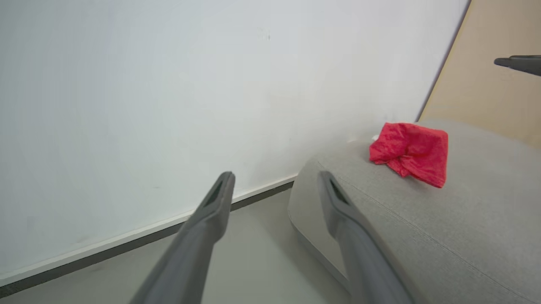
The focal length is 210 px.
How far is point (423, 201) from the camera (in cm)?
42.0
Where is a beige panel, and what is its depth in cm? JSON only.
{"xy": [486, 93], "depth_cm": 97.3}
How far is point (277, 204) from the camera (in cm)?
87.6
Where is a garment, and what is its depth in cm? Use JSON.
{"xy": [412, 152], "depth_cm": 47.3}
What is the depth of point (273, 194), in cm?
91.7
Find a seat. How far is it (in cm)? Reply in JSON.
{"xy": [422, 237], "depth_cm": 37.9}
